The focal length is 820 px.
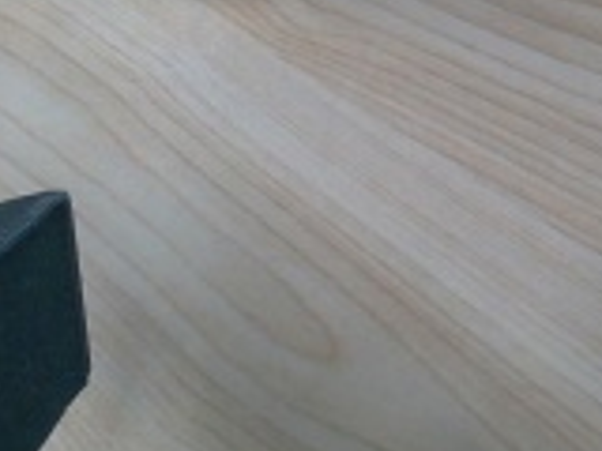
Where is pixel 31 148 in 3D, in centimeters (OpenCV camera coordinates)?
(-5.9, -1.8, 19.1)

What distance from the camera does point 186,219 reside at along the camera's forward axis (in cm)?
18.1

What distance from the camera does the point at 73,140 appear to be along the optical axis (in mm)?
192

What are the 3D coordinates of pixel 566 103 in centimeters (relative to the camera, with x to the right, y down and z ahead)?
(7.0, -3.2, 20.9)

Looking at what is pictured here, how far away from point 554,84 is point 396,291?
81 millimetres

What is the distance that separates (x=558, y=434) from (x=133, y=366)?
3.21 inches

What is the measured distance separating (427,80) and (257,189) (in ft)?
0.186

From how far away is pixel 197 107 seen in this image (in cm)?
20.1

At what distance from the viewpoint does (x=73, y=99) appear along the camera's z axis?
0.200m

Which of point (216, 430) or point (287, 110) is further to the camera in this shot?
point (287, 110)

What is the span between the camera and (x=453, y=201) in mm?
187

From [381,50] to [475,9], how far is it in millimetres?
35

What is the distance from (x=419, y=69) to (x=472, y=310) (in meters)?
0.073

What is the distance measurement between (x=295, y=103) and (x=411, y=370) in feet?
0.249

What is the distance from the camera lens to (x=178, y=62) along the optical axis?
209 mm

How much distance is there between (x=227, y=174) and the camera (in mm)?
189

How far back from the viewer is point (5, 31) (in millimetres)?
212

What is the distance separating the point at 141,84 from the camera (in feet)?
0.669

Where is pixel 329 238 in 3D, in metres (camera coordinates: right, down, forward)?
(0.007, 0.003, 0.180)
